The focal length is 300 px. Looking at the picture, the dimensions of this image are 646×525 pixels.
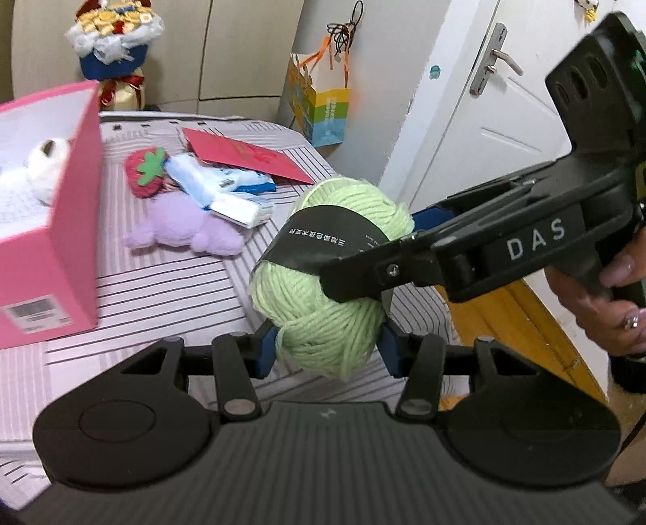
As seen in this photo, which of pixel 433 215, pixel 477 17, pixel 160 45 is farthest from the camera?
pixel 160 45

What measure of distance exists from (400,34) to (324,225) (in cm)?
69.2

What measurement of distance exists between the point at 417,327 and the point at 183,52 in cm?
104.0

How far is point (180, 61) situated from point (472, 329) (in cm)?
154.0

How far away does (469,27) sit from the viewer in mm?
494

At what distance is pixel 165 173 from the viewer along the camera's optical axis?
0.300 metres

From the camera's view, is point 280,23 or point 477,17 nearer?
point 477,17

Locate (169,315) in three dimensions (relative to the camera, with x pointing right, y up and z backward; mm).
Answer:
(-125, -53, -214)

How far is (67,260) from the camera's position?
5.31 inches

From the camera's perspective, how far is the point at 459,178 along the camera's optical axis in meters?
0.872

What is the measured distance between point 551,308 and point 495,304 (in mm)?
338

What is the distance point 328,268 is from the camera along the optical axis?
0.433ft

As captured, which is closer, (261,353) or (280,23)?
(261,353)

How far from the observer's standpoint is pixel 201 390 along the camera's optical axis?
0.586 feet

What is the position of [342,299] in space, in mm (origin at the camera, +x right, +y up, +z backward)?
(7, -22, -133)

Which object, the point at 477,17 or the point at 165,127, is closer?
the point at 165,127

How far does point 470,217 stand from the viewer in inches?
3.92

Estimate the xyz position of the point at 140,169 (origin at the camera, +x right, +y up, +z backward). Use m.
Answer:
(-0.207, 0.088, -0.282)

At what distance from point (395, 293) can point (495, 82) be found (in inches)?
28.38

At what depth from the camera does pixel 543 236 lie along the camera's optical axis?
0.234ft

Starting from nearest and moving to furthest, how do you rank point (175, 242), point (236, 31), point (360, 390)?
point (360, 390), point (175, 242), point (236, 31)

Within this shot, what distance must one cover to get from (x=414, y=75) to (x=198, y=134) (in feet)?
1.671

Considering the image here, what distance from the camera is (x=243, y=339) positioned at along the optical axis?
11.0 cm
